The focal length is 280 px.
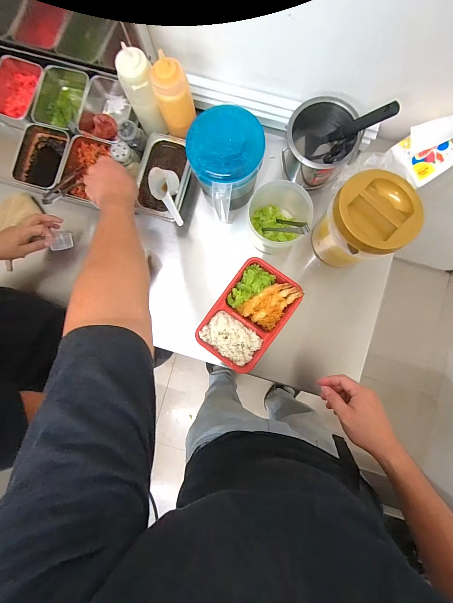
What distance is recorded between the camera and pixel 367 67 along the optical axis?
0.525 m

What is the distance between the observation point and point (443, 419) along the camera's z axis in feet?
4.020

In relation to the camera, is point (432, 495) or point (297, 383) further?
point (297, 383)

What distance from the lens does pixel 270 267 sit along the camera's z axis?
58.4cm

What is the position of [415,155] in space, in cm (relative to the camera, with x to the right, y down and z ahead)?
(36.9, -28.5, 54.4)

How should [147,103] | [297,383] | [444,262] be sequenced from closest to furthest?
1. [147,103]
2. [297,383]
3. [444,262]

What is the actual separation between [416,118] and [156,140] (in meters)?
0.534

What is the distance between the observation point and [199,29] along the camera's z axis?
1.753 ft

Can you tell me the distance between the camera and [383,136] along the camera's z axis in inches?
24.82

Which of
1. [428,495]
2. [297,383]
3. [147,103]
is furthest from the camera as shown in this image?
[297,383]

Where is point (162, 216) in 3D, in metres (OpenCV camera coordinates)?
(-0.133, -0.177, 0.579)

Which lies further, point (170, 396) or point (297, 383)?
point (170, 396)

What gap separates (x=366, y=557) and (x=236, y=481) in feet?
0.578

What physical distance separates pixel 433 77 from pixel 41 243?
812mm

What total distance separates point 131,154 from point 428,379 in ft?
5.040

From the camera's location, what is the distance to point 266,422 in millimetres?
599

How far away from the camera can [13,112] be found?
639 millimetres

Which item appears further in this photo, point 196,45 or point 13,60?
point 13,60

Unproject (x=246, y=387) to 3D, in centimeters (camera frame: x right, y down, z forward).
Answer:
(9.1, 39.9, 129.1)

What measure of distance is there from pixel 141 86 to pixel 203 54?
17.1cm

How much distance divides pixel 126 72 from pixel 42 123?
0.258m

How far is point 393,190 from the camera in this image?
0.458m

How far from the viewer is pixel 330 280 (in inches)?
26.61
